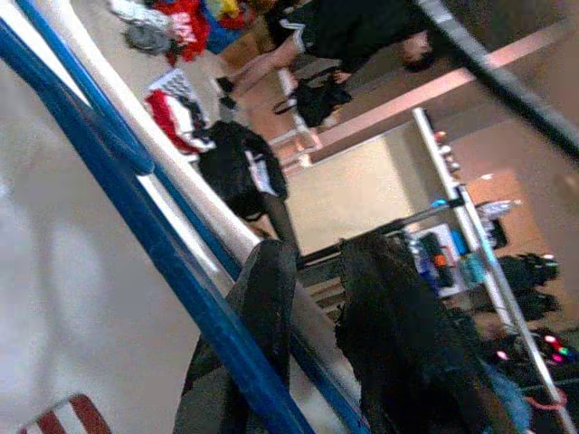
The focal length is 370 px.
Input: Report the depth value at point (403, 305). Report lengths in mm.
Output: roughly 65 mm
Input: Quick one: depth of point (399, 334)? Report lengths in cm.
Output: roughly 6.2 cm
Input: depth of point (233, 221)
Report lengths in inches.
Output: roughly 4.7 in
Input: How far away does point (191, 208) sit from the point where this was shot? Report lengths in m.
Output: roughly 0.109 m
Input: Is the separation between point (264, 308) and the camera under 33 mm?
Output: nope
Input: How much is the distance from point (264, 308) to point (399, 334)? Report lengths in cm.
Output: roughly 2.5 cm
